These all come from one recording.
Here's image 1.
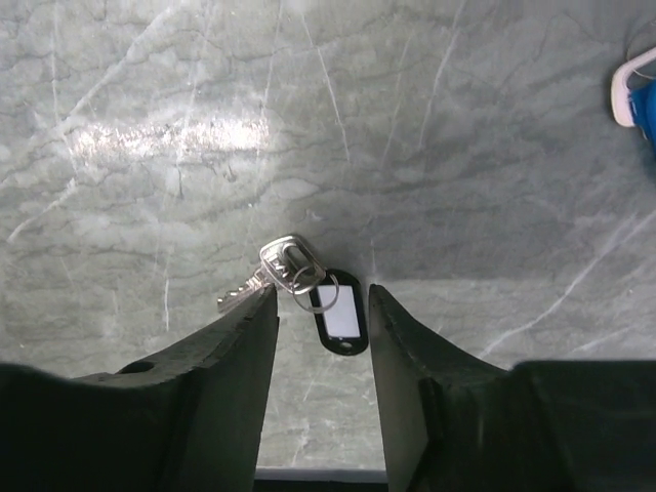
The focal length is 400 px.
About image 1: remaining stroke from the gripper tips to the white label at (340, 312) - 6 mm.
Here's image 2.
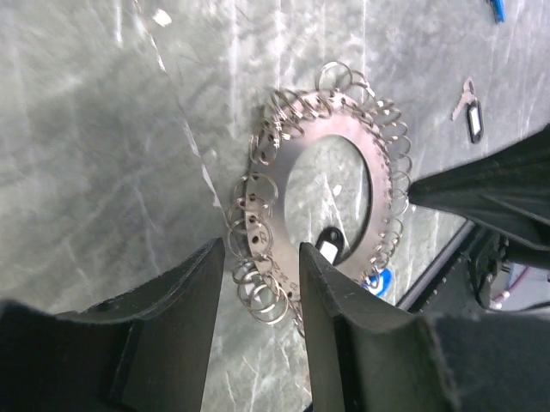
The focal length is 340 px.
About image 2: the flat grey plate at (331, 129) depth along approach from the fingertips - 95 mm.
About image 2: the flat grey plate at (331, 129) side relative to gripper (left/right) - Right.
